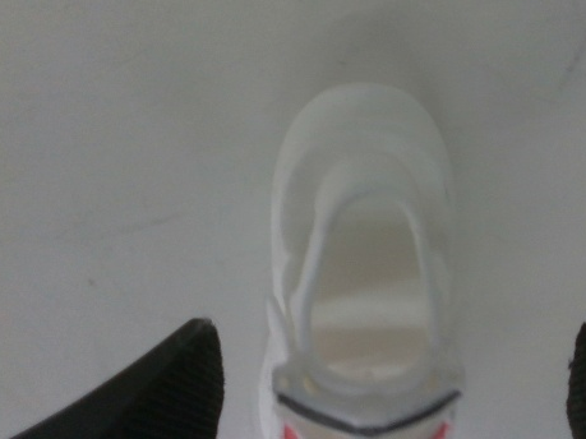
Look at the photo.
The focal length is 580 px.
**Question:** remaining TCP advance to the shoe at (365, 255)? Reply in plain English.
**Answer:** 1.7 inches forward.

**Question:** what in-plane offset gets the end effector aligned with the shoe at (365, 255) in the wrist cam view
Reply in plain English.
**Answer:** Jog 0.3 inches to the left and 0.1 inches up.

